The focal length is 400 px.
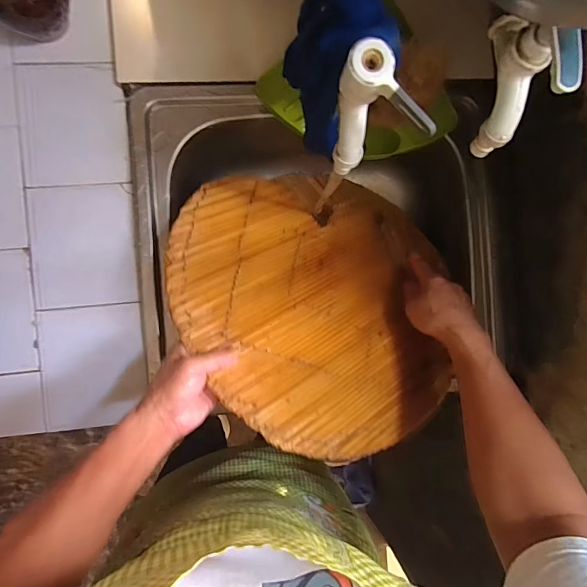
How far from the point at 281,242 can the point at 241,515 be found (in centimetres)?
30.4

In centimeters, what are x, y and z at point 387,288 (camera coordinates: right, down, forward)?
(12.5, -0.6, 53.3)

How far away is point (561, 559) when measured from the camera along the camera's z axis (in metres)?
0.25

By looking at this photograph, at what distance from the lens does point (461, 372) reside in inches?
16.17

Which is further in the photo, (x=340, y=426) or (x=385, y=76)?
(x=340, y=426)

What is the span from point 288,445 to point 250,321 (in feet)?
0.45

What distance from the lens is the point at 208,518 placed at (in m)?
0.36

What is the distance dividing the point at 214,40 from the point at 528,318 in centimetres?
54.2

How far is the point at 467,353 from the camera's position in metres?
0.41

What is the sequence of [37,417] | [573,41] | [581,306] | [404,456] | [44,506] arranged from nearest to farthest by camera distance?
[573,41] → [44,506] → [581,306] → [37,417] → [404,456]

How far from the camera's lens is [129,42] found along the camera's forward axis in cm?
50.2

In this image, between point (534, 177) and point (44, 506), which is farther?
point (534, 177)

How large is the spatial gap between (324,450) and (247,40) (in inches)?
19.92

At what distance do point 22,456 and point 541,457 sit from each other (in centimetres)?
123.6

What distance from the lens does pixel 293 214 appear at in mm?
528

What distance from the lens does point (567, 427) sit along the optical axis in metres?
0.46

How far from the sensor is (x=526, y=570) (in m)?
0.26

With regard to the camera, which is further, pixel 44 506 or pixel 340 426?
pixel 340 426

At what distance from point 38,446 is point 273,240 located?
1002mm

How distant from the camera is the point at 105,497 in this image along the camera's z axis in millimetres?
335

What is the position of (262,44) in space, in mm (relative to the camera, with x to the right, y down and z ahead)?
(-39, -316, 517)

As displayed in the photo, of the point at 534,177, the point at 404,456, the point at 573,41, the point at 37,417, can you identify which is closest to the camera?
the point at 573,41

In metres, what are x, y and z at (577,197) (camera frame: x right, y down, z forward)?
(0.304, -0.103, 0.431)
